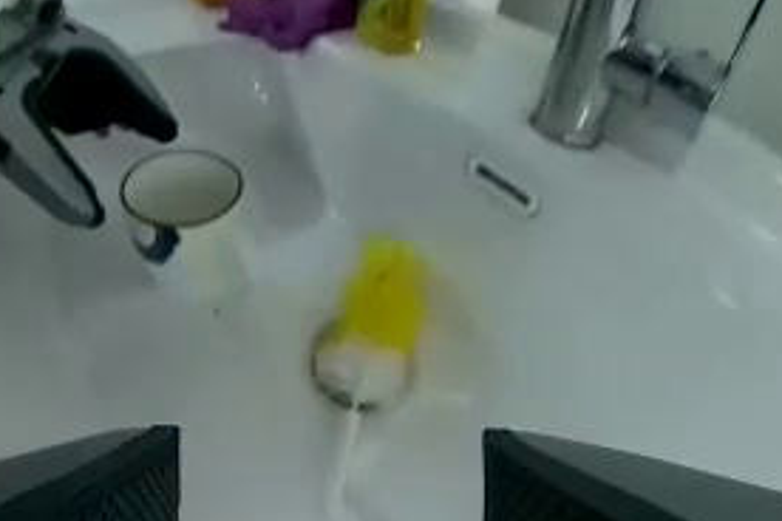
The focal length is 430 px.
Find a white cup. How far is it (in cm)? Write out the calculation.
Pixel: (205, 242)
Endpoints: (127, 230), (235, 224)
Span in pixels = sqrt((235 - 127)**2 + (230 - 224)**2) = 108 px
True span ~ 7.0 cm
Distance = focal length * true span / span in pixels = 430 * 7.0 / 108 = 27.9 cm
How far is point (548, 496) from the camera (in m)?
0.062
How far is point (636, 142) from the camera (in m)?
0.233
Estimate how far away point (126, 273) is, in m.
0.312
